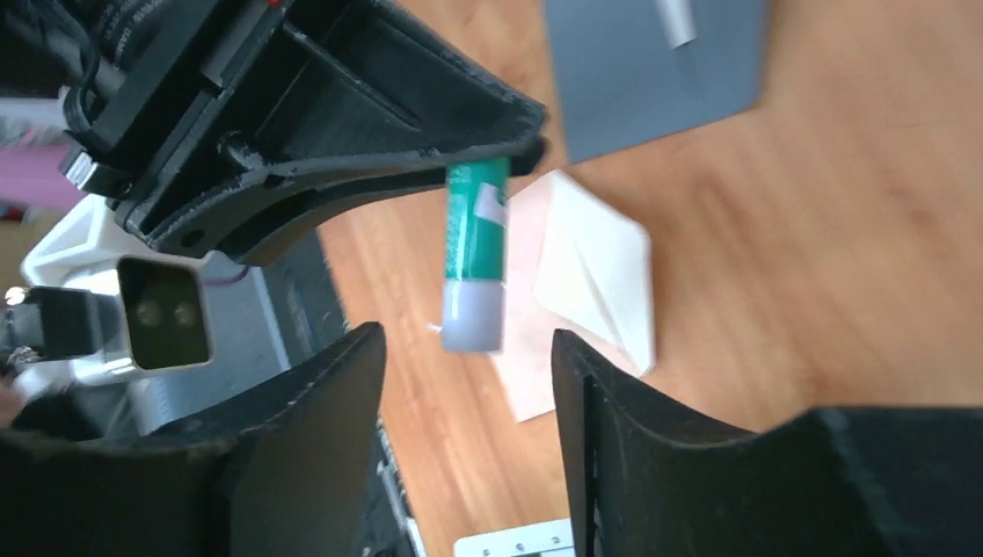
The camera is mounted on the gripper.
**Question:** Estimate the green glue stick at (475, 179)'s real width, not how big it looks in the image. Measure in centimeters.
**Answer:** 1.8 centimeters

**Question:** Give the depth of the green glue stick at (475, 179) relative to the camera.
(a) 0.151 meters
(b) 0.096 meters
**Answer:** (a)

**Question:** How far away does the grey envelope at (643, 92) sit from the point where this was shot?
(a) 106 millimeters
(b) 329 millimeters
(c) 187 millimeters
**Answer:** (b)

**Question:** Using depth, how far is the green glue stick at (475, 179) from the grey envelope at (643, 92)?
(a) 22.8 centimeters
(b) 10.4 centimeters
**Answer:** (a)

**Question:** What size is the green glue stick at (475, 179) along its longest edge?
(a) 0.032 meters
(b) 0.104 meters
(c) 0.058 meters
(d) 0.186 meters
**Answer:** (c)

